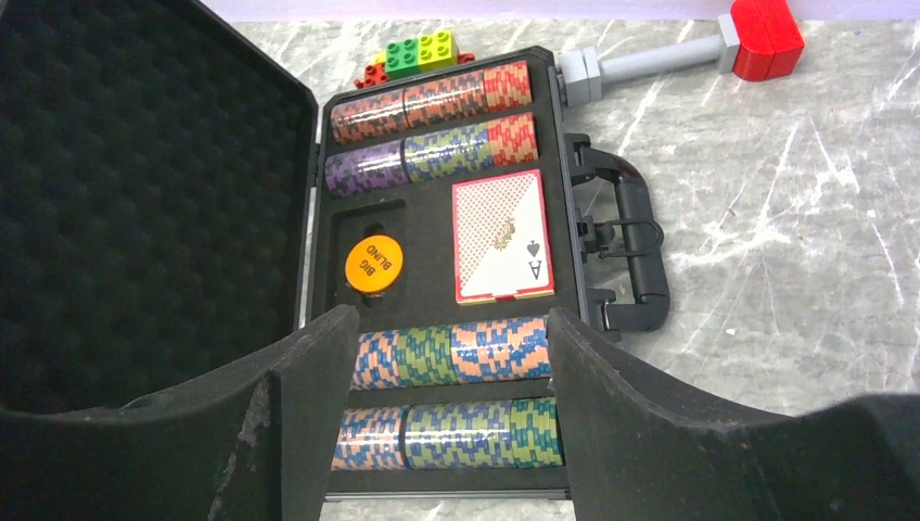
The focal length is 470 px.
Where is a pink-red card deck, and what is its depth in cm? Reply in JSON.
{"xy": [502, 266], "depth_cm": 31.7}
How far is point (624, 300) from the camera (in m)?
0.349
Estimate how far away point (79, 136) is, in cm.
26.5
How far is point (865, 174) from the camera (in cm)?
33.2
